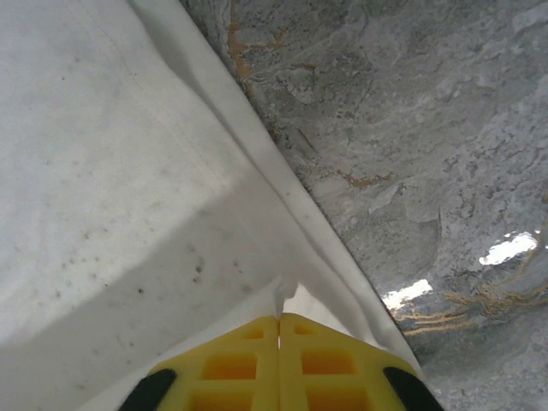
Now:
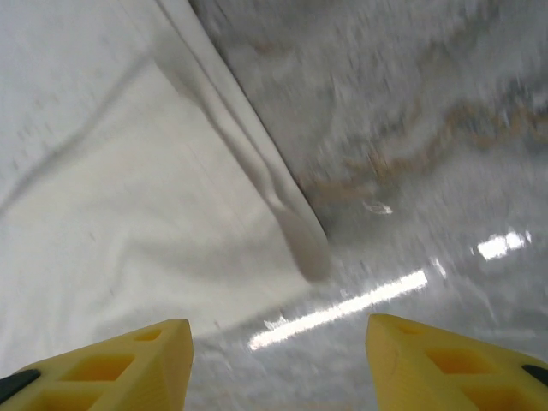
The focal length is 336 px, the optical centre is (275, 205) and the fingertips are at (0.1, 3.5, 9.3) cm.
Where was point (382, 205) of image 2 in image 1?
[490, 335]
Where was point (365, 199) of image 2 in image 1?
[470, 330]
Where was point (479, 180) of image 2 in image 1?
out of view
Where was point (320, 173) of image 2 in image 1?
[420, 306]
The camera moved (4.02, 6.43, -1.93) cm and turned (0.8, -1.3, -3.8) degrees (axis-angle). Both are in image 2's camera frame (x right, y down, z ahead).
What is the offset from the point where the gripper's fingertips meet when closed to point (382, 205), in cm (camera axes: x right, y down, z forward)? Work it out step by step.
In image 1: (490, 335)
Lens distortion: small
Corrected for the turn = (490, 335) rotated by (-0.8, 1.3, 3.8) degrees = (493, 357)
Parallax in y = 357 - 205 = 152 px
Pixels from centre = 357 - 205 = 152 px
Depth = (focal length * move down - pixels from centre * move ahead) / parallax = (336 * 6.43 - 152 * (-1.93)) / 152 = (2160.48 - (-293.36)) / 152 = 2453.84 / 152 = 16.1 cm
Right of the camera = (x - centre x) * depth / focal length = (382 - 275) * 16.1 / 336 = 5.1 cm
Down from the camera = (y - centre y) * depth / focal length = (205 - 205) * 16.1 / 336 = 0.0 cm
From the fingertips = (right, down, depth) - fingertips = (5.1, 0.0, 16.1) - (0.1, 3.5, 9.3) = (5.0, -3.5, 6.8) cm
Between the fingers? no
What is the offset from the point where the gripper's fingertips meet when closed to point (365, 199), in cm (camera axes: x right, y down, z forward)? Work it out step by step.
In image 1: (470, 330)
Lens distortion: small
Corrected for the turn = (470, 330) rotated by (-0.8, 1.3, 3.8) degrees = (472, 350)
Parallax in y = 350 - 199 = 151 px
Pixels from centre = 350 - 205 = 145 px
Depth = (focal length * move down - pixels from centre * move ahead) / parallax = (336 * 6.43 - 145 * (-1.93)) / 151 = (2160.48 - (-279.85)) / 151 = 2440.33 / 151 = 16.2 cm
Right of the camera = (x - centre x) * depth / focal length = (365 - 275) * 16.2 / 336 = 4.3 cm
Down from the camera = (y - centre y) * depth / focal length = (199 - 205) * 16.2 / 336 = -0.3 cm
From the fingertips = (right, down, depth) - fingertips = (4.3, -0.3, 16.2) - (0.1, 3.5, 9.3) = (4.2, -3.8, 6.9) cm
Between the fingers? no
